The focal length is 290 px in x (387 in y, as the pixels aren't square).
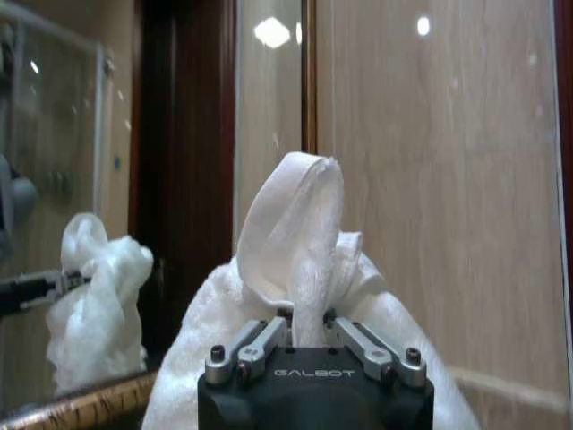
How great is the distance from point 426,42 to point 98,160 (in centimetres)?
180.7

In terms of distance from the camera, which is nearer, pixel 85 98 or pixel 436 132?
pixel 436 132

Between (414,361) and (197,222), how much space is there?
1.128 metres

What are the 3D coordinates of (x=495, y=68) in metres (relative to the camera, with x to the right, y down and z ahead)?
(0.354, -0.195, 0.498)

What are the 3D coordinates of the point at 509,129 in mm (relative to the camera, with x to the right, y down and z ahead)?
(364, -112, 479)

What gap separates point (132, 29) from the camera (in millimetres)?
1477

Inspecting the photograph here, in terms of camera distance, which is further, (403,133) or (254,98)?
(254,98)

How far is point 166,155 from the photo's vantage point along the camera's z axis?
1.354m

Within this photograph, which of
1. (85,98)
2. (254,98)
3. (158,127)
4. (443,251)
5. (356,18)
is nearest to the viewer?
(443,251)

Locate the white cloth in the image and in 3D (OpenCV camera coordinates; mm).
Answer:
(301, 270), at (8, 24, 186)

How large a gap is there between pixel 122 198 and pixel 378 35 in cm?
139.3

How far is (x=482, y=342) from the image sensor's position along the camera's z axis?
0.487m

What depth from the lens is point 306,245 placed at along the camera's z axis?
191 mm

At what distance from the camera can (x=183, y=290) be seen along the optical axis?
3.930 feet

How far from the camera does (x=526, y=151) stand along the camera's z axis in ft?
1.518

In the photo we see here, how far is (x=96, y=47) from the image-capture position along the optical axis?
1.720 meters

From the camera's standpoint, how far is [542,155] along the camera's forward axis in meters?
0.451

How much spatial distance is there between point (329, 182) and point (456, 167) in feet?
1.419
